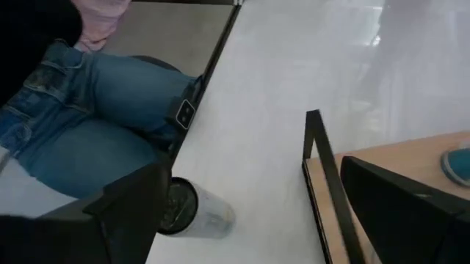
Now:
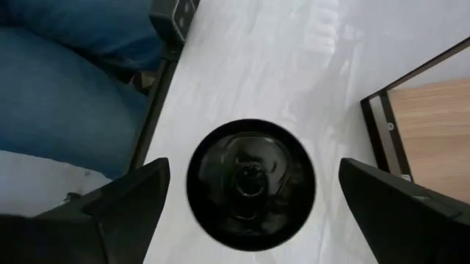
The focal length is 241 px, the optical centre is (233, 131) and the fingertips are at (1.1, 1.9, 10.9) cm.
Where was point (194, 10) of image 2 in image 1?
[193, 110]
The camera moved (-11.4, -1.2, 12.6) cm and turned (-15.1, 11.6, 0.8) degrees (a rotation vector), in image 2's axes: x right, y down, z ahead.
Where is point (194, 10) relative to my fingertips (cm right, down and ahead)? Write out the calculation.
Same point in image 1: (193, 110)
Lens distortion: small
With the camera's turn undone = (193, 110) rotated by (15.1, -11.6, -0.8) degrees = (135, 40)
Disparity in x = 135 − 194 = -59 px
Pixels from centre = 135 − 233 = -98 px
Depth = (focal length × move right − pixels from centre × move ahead) / disparity = (241 × (-11.4) − (-98) × 12.6) / (-59) = (-2747.4 − (-1234.8)) / (-59) = -1512.6 / (-59) = 25.6 cm
Right of the camera = (x − centre x) × depth / focal length = (194 − 233) × 25.6 / 241 = -4.1 cm
Down from the camera = (y − centre y) × depth / focal length = (10 − 131) × 25.6 / 241 = -12.9 cm
From the fingertips = (right, down, depth) − fingertips = (-4.1, -12.9, 25.6) − (1.1, 1.9, 10.9) = (-5.2, -14.8, 14.7) cm
Between the fingers? no
